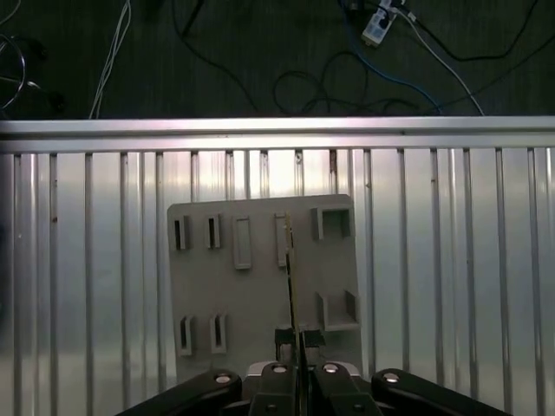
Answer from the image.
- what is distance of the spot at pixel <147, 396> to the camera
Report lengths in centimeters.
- 38.0 centimeters
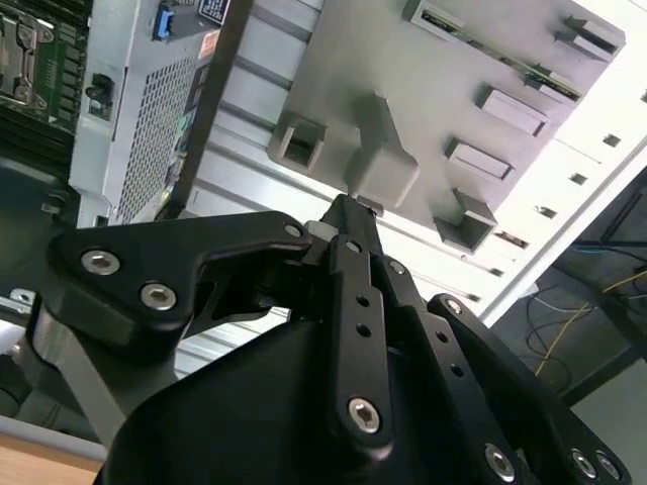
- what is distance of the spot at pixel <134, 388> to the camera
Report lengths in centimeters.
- 6.7 centimeters
